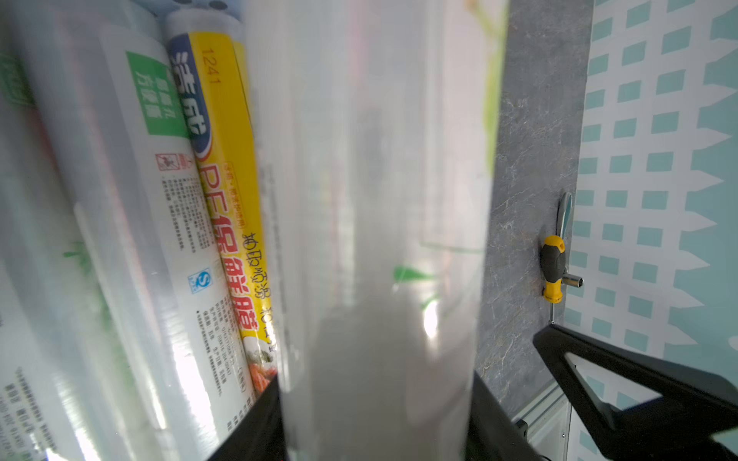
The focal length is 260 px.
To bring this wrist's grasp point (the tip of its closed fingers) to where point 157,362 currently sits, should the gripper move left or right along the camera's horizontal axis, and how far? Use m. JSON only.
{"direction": "left", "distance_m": 0.099}

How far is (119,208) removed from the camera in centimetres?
10.6

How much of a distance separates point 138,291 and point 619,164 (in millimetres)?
686

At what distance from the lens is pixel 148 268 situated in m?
0.114

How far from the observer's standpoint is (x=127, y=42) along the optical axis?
0.107 meters

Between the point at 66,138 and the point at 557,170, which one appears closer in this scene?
the point at 66,138

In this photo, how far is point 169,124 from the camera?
12.1 centimetres

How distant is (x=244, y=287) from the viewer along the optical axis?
145 mm

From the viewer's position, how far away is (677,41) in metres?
0.420

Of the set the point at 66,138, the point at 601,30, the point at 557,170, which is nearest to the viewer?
the point at 66,138

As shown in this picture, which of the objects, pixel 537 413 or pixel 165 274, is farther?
pixel 537 413

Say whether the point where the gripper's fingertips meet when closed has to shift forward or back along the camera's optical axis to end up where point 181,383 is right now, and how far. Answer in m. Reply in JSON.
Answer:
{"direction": "forward", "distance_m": 0.029}

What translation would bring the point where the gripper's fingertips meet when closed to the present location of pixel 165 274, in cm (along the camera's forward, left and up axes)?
(2.3, 9.5, 2.9)

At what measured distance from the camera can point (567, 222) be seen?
17.20 inches

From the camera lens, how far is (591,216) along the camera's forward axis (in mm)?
515

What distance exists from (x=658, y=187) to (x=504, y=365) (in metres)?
0.393

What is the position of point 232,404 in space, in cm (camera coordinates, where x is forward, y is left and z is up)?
(14.4, 7.7, -9.4)

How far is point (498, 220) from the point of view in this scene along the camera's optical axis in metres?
0.345

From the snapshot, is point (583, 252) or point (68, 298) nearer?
point (68, 298)

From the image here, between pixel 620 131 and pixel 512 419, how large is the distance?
0.517m

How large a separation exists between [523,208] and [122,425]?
0.440 m

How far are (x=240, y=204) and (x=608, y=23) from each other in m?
0.718

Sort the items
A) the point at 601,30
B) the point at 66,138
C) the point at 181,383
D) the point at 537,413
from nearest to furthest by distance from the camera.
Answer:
the point at 66,138, the point at 181,383, the point at 537,413, the point at 601,30

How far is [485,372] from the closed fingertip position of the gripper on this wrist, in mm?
341

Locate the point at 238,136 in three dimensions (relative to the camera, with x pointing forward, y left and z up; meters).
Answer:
(0.135, 0.070, 0.043)

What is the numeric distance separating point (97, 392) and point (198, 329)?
0.143ft

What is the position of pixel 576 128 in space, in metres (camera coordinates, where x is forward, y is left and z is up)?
(0.451, -0.358, 0.157)
